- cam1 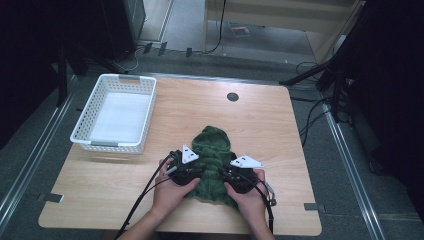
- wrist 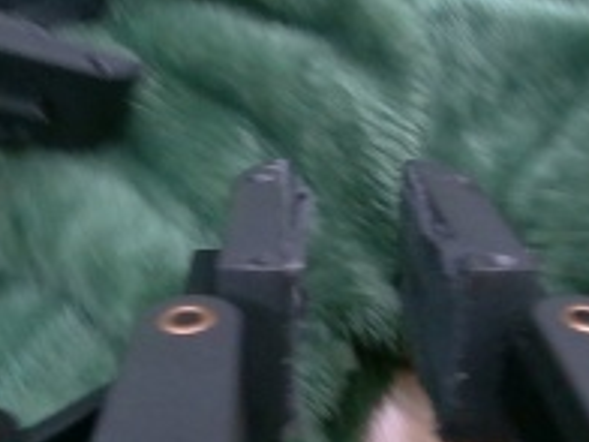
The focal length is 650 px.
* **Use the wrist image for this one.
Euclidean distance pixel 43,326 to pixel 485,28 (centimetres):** 8.7
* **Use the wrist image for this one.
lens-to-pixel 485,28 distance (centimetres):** 10.8
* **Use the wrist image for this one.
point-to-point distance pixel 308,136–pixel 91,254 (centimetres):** 3.9
